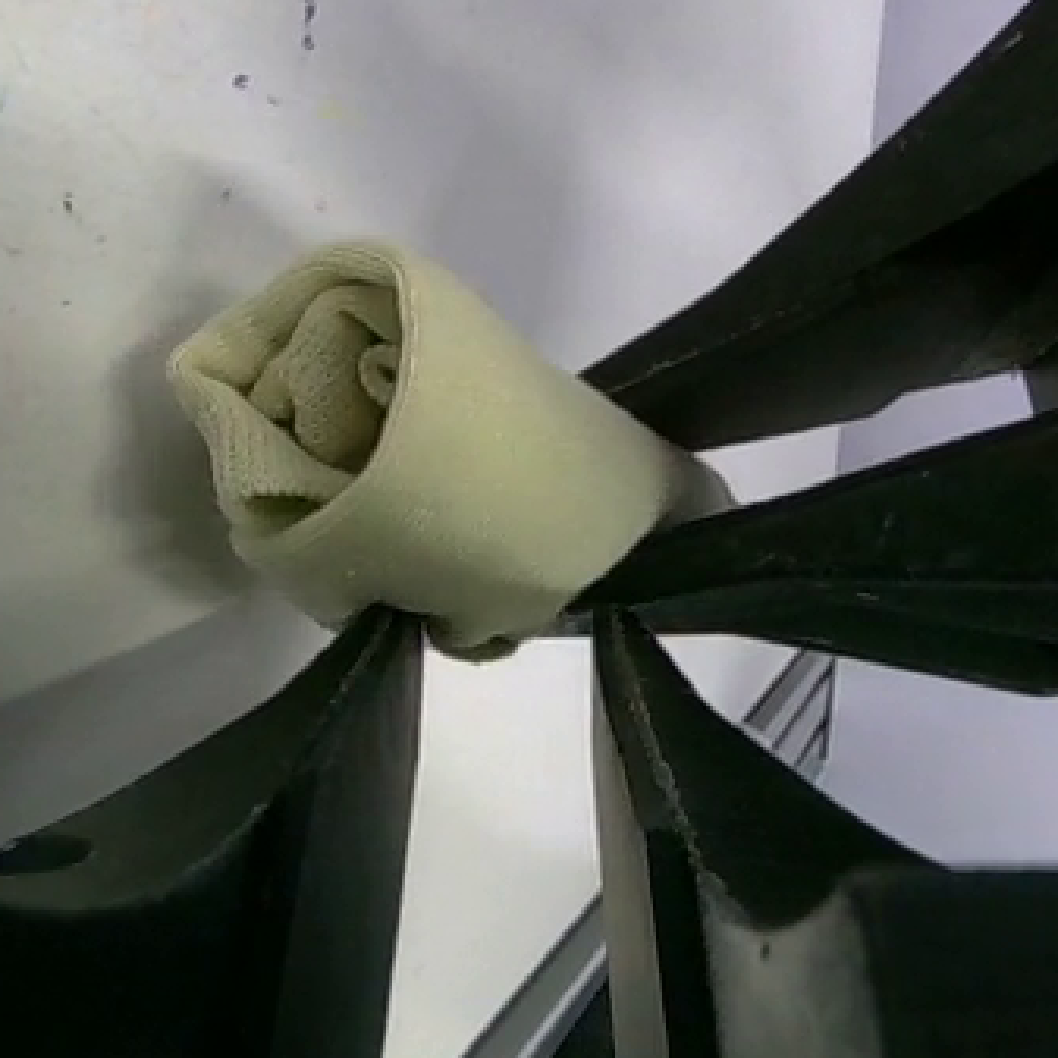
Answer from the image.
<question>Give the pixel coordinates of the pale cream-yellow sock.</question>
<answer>x=431, y=456</answer>
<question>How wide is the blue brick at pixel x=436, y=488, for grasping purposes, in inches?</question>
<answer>The camera can't see the blue brick from here.</answer>
